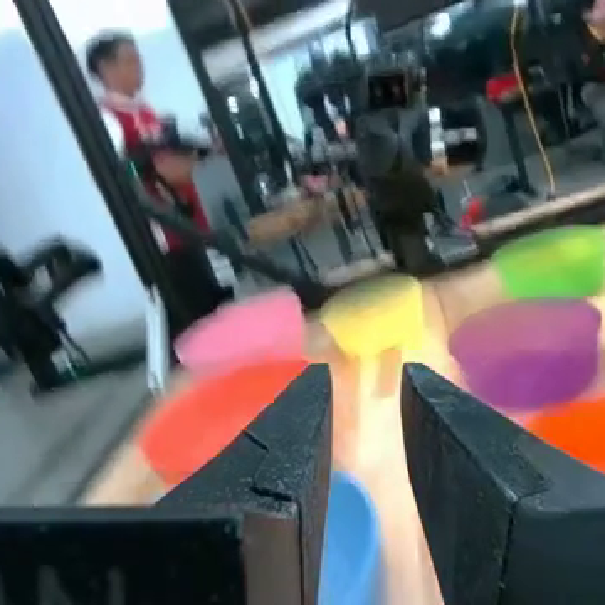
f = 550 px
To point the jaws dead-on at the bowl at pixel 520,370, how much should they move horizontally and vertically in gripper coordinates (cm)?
right: 13.4 centimeters, down: 13.1 centimeters
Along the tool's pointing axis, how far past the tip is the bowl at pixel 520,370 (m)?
0.266 meters
